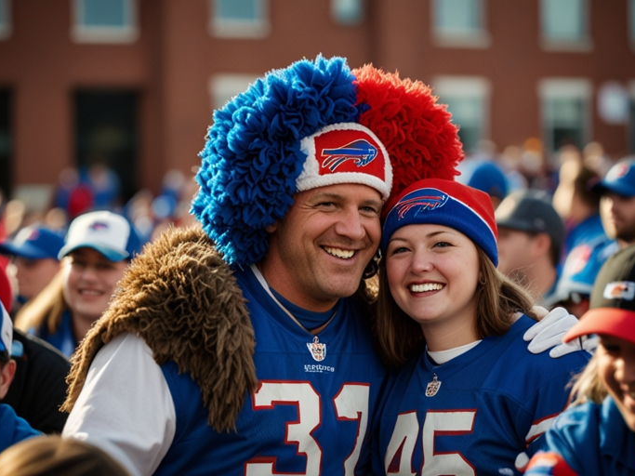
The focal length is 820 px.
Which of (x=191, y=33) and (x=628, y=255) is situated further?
(x=191, y=33)

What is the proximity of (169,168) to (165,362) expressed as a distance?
19.0 m

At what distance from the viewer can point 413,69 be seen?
886 inches

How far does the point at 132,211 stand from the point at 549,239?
35.3 feet

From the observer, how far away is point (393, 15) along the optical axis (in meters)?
22.1

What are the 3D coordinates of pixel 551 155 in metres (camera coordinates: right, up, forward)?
(6.73, 2.37, 23.65)

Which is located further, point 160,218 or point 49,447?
point 160,218

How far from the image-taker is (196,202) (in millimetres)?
3357

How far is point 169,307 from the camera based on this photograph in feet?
9.79

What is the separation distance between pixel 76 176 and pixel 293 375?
19029 mm

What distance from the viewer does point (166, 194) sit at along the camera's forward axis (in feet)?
52.7

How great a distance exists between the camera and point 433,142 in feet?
11.5

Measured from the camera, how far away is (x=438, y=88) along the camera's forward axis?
2322 centimetres

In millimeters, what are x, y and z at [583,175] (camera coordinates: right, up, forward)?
(2218, 523, 6864)

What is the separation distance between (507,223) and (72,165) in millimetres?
18141

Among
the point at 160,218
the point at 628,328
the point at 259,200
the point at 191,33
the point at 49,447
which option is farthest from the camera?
the point at 191,33

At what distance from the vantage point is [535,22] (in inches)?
945

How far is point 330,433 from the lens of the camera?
315 centimetres

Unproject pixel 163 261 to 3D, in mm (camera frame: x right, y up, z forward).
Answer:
(-588, -90, 3111)

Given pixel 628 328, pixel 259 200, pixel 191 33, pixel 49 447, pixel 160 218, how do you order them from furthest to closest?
pixel 191 33 → pixel 160 218 → pixel 259 200 → pixel 628 328 → pixel 49 447

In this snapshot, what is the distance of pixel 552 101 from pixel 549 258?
1987 centimetres

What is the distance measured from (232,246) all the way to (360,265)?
0.52m

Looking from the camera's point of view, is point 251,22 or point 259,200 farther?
point 251,22
